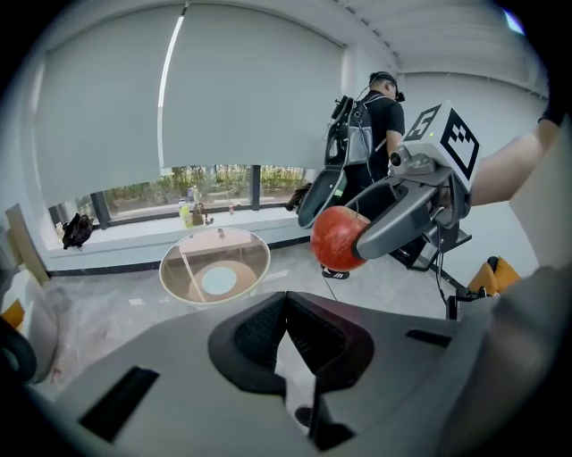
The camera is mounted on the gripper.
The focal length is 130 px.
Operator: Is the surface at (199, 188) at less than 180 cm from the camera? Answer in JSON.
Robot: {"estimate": true}
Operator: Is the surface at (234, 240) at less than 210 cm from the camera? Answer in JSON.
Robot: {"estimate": true}
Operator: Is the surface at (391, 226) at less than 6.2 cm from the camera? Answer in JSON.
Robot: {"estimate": false}
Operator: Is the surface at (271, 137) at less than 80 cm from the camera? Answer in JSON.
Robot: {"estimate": false}
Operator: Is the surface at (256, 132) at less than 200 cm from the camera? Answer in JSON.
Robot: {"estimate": true}
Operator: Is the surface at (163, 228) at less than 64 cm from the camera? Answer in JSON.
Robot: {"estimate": false}
